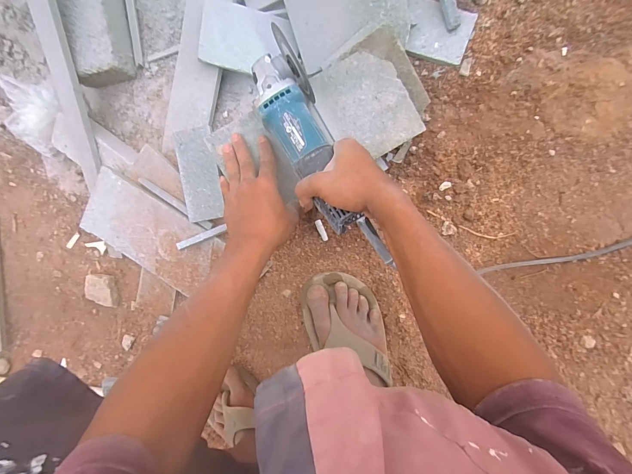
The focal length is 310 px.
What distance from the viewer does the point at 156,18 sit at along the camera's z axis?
555 mm

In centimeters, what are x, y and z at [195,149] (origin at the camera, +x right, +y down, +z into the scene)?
(-19.8, -14.5, 51.7)

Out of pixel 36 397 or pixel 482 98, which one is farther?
pixel 482 98

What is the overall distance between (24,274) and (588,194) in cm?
105.7

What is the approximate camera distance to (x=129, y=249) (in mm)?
563

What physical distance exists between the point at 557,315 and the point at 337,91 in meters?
0.486

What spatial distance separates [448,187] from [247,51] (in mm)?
389

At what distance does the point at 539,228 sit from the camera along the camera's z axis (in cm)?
49.7

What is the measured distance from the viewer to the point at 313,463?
0.109 metres

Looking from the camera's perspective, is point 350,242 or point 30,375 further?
point 350,242

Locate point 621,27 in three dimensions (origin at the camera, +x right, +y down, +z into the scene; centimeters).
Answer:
(48.0, -33.0, 49.2)

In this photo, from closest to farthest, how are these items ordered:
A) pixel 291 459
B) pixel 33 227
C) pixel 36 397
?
1. pixel 291 459
2. pixel 36 397
3. pixel 33 227

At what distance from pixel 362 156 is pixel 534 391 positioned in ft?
0.875

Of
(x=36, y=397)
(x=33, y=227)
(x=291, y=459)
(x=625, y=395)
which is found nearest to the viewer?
(x=291, y=459)

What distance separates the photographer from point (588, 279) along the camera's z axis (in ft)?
1.594

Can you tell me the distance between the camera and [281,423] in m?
0.123

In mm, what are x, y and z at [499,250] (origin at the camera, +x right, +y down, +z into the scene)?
(299, 22, 512)

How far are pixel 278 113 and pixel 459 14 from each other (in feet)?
1.157

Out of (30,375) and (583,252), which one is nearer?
(30,375)

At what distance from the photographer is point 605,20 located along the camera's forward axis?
49.8 centimetres

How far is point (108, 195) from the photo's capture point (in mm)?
547

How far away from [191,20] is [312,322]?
1.680 feet

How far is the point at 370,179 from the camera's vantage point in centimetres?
33.7
